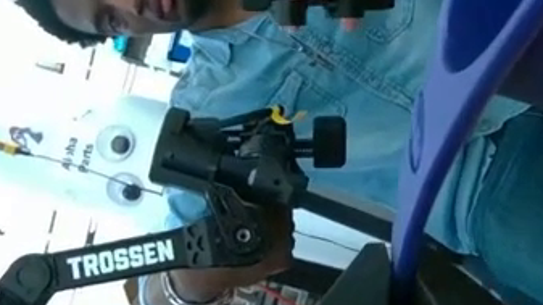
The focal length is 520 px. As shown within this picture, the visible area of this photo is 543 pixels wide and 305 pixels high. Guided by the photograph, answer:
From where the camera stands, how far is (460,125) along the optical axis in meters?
0.074

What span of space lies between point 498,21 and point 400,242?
0.048m

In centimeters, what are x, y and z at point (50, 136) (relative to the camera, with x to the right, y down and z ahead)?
(-88.0, -6.2, 223.5)

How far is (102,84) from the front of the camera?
7.345 ft

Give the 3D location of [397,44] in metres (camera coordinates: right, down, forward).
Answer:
(0.153, -0.131, 0.626)

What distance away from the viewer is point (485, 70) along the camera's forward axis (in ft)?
0.227

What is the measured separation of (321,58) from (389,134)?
0.131m

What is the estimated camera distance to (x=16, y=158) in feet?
7.327

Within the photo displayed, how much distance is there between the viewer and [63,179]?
223.1 centimetres

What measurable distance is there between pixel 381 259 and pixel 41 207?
2.394m

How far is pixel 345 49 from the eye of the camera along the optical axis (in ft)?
2.086

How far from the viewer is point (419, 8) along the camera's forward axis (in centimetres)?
61.6

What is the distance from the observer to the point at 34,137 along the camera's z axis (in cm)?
224.0

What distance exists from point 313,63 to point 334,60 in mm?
26

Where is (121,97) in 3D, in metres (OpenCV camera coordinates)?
(-0.584, -0.215, 2.172)

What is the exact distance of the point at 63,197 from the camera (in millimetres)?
2245
